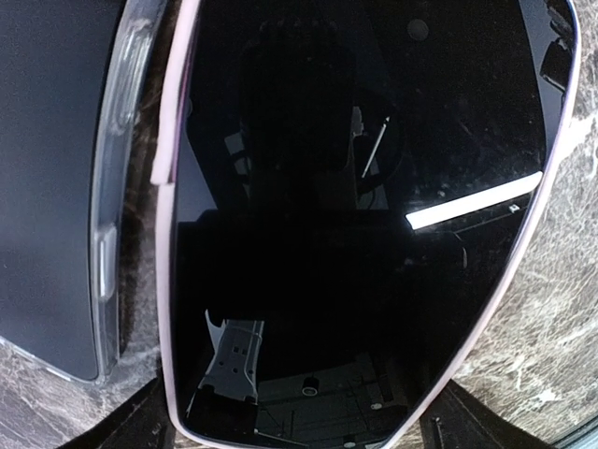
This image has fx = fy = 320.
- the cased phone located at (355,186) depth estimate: 6.2 cm.
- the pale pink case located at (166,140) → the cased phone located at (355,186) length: 3.7 cm.
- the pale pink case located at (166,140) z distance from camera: 5.3 cm.
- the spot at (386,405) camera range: 7.9 cm.
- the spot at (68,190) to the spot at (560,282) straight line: 13.7 cm.
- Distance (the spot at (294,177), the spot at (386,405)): 6.8 cm.
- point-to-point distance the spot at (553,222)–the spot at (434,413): 6.6 cm.
